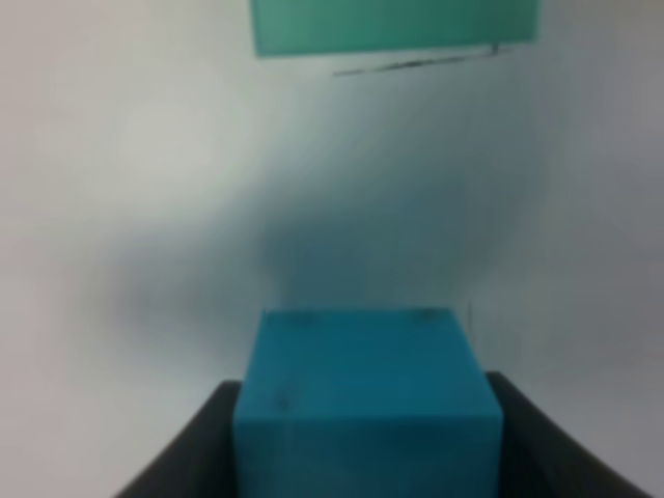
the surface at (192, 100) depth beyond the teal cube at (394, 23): 4.3 centimeters
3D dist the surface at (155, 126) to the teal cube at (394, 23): 6.6 centimeters
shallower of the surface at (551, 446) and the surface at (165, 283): The surface at (551, 446)
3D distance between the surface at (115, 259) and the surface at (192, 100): 4.2 centimeters
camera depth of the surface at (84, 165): 14.1 centimeters
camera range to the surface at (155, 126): 13.9 centimeters
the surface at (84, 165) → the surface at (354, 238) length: 6.2 centimeters
